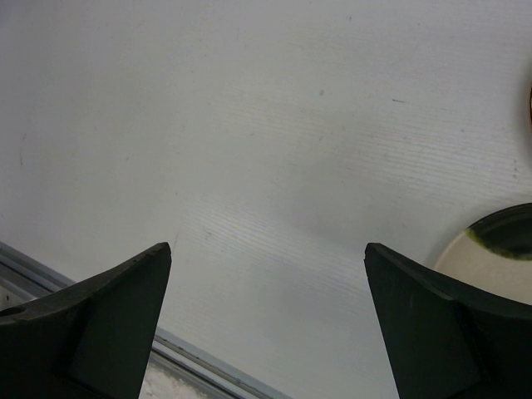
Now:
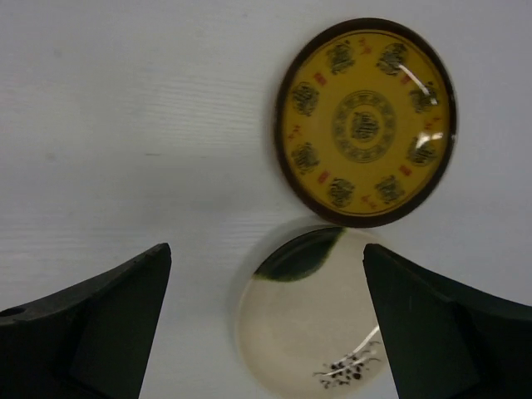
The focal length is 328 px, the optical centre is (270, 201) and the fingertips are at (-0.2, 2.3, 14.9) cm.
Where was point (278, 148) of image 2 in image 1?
out of view
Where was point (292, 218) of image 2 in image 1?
[529, 189]
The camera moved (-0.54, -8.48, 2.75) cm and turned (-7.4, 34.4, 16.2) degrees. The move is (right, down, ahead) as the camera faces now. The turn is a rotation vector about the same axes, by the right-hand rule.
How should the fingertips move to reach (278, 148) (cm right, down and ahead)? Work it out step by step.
In image 1: out of view, so can't triangulate
Depth by eye: about 23.8 cm
Right of the camera = (x - centre x) * depth / focal length = (278 - 270) * 23.8 / 328 = 0.6 cm
Down from the camera = (y - centre y) * depth / focal length = (148 - 201) * 23.8 / 328 = -3.8 cm
Offset = (right, down, depth) - fingertips = (0.6, -3.8, 23.8) - (-0.2, 2.3, 14.9) = (0.8, -6.1, 8.9) cm
Between the fingers? no
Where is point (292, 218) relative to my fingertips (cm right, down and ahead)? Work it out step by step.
In image 1: (529, 189)
Lens distortion: small
Without the rotation = (529, 189) rotated by (7.4, -34.4, -16.2) degrees = (281, 119)
Parallax in y = 119 - 218 = -99 px
Pixels from centre = 119 - 201 = -82 px
Depth = (focal length * move down - pixels from centre * move ahead) / parallax = (328 * (-8.48) - (-82) * 2.75) / (-99) = (-2781.44 - (-225.5)) / (-99) = -2555.94 / (-99) = 25.8 cm
Right of the camera = (x - centre x) * depth / focal length = (292 - 270) * 25.8 / 328 = 1.7 cm
Down from the camera = (y - centre y) * depth / focal length = (218 - 201) * 25.8 / 328 = 1.3 cm
Offset = (right, down, depth) - fingertips = (1.7, 1.3, 25.8) - (-0.2, 2.3, 14.9) = (1.9, -1.0, 10.9) cm
Between the fingers? no
